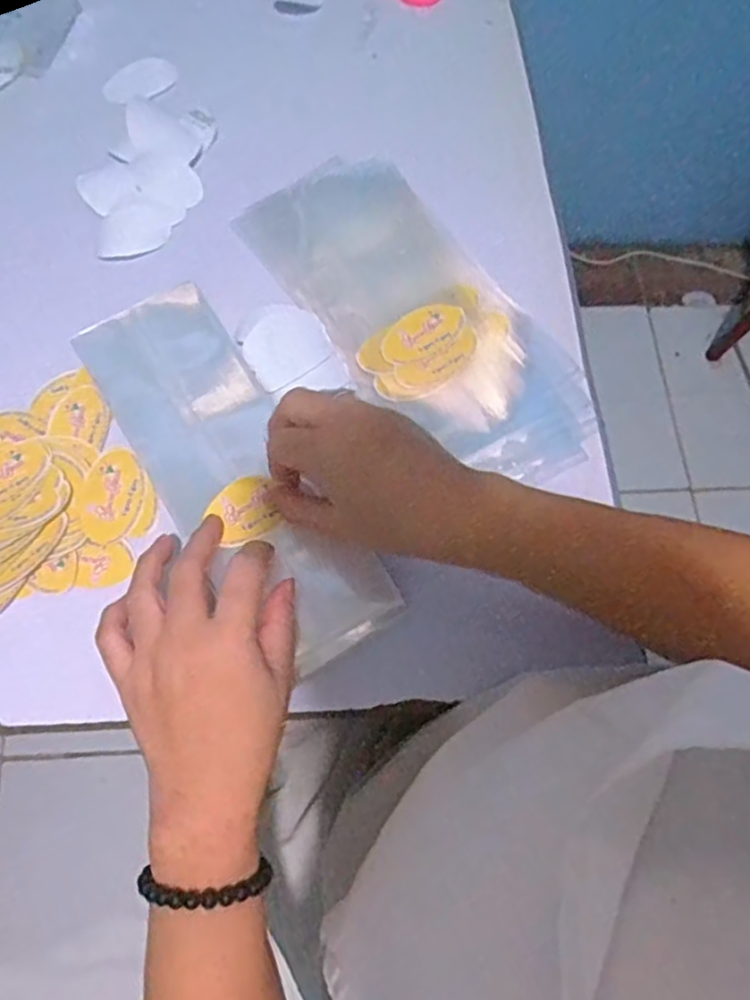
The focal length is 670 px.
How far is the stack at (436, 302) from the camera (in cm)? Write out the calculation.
Opposite edges: (295, 182), (560, 471)
Real span ≈ 28.2 cm
Span in pixels = √((560 - 295)² + (471 - 182)²) = 392 px
Distance from the camera = focal length · real span / span in pixels = 670 · 28.2 / 392 = 48.2 cm
